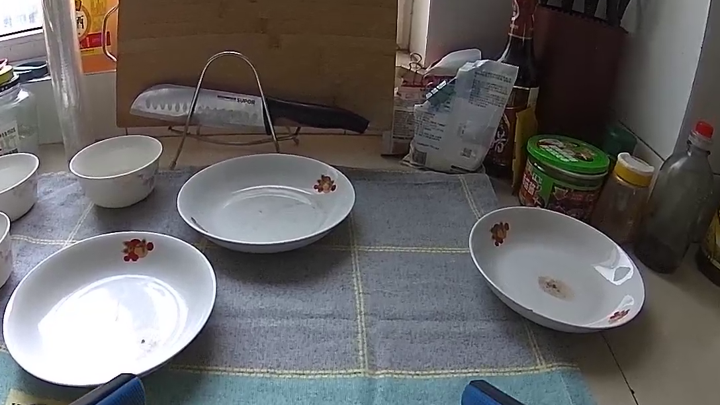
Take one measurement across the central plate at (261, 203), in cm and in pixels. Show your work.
Physical size ≈ 18.1 cm
Edges: (177, 202), (353, 202)
Size in the image = 353 − 177 = 176 px
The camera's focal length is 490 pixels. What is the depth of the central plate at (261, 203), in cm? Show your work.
Distance = focal length × physical size ÷ size in the image = 490 × 18.1 ÷ 176 = 50.4 cm
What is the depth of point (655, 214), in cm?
44.6
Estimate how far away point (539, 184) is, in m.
0.516
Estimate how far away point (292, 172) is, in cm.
56.2
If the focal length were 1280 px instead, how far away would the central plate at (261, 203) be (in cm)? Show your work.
Distance = focal length × physical size ÷ size in the image = 1280 × 18.1 ÷ 176 = 131.6 cm
